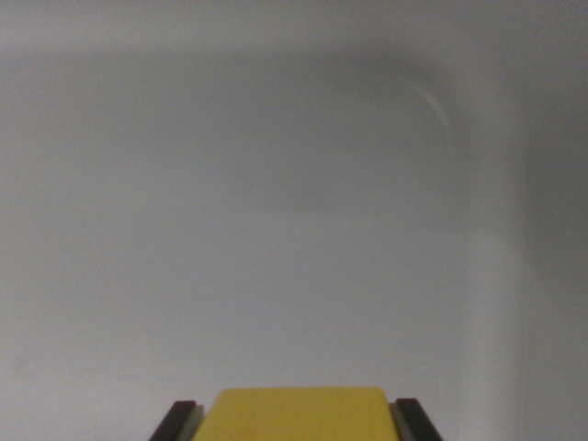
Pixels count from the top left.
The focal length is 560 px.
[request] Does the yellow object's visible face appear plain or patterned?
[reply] Plain, without a pattern
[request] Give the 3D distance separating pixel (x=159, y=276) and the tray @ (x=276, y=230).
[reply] 6.8 centimeters.
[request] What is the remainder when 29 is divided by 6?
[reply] Five
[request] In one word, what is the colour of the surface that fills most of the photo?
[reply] Grey
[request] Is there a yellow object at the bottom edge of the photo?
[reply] Yes, there is
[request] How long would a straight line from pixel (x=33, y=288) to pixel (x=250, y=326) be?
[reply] 12.1 centimeters.
